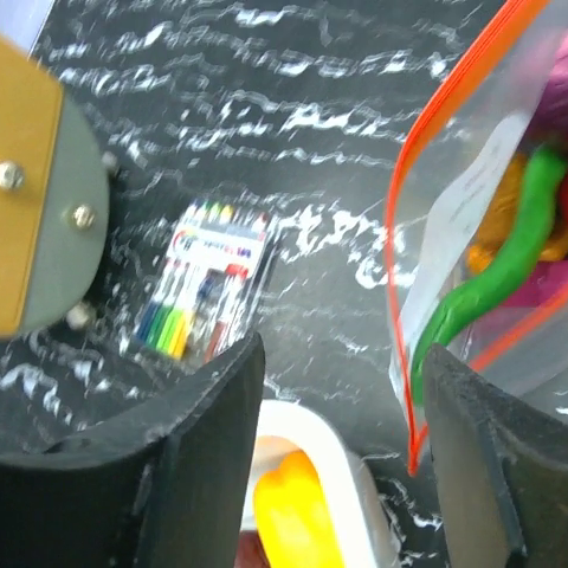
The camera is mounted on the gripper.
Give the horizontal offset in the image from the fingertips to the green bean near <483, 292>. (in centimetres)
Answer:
6.4 to the right
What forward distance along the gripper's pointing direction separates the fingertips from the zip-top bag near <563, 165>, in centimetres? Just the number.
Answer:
13.9
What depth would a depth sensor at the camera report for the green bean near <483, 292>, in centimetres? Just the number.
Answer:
23.3
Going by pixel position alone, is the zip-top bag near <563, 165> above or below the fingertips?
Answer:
above
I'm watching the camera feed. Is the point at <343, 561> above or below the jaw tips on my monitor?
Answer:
below
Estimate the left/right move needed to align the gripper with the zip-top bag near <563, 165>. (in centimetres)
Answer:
11.4 to the right
